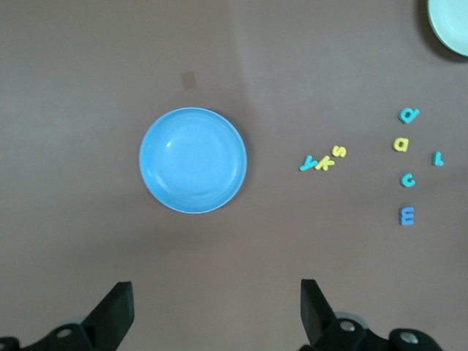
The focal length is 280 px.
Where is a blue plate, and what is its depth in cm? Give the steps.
Location: (192, 151)
Opposite edges: (140, 160), (246, 160)
Span in the image = 246 - 140 = 106 px
True span ≈ 19.7 cm
Distance = focal length * true span / span in the image = 280 * 19.7 / 106 = 52.0 cm
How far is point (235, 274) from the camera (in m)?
0.588
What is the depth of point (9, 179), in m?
0.552
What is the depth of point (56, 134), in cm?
53.7
